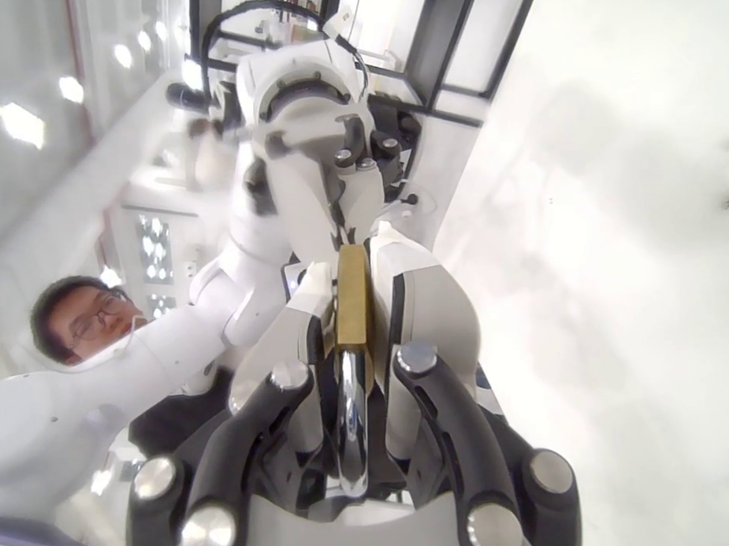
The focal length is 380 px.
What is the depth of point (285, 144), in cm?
19.2
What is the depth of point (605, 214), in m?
0.274
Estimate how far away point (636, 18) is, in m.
0.257
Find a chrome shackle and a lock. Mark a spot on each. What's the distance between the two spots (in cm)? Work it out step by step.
Chrome shackle: pixel (349, 412), depth ≈ 9.8 cm
Lock: pixel (349, 321), depth ≈ 9.8 cm
Difference in the image plane ≈ 2.4 cm
Depth difference = 9.8 - 9.8 = 0.0 cm
Straight-line distance = sqrt(difference in the image plane^2 + depth difference^2) = sqrt(2.4^2 + 0.0^2) = 2.4 cm
